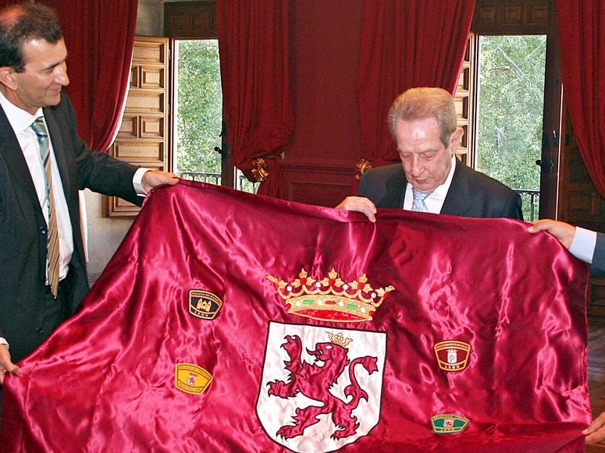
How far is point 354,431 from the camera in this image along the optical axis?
7.71 feet

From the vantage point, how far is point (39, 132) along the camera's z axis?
2669 millimetres

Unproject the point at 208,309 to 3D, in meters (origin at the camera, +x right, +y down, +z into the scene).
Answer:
(-0.27, 0.24, 2.59)

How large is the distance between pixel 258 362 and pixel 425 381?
471mm

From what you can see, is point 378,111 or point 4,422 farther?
point 378,111

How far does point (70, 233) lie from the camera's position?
2.72 metres

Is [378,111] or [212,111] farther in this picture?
[212,111]

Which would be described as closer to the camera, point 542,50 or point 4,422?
point 4,422

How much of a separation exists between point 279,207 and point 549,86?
4594 millimetres

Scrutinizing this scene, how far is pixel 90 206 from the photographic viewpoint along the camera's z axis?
28.8 feet

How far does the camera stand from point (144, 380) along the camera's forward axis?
2.49 meters

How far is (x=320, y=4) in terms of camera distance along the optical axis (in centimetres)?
719

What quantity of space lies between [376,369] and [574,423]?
0.55 meters

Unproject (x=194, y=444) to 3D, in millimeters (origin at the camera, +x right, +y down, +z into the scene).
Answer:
(-286, 582, 2370)

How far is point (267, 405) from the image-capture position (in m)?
2.41

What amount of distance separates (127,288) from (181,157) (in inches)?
266

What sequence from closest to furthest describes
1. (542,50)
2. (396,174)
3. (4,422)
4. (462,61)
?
(4,422) < (396,174) < (462,61) < (542,50)

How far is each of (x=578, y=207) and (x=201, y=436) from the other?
512cm

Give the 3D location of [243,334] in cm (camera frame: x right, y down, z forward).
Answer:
(-17, 31, 255)

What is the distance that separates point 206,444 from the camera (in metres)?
2.37

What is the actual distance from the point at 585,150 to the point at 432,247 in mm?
3978

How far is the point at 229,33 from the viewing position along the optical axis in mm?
7491

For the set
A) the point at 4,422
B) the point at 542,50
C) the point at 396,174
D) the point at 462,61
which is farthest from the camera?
the point at 542,50
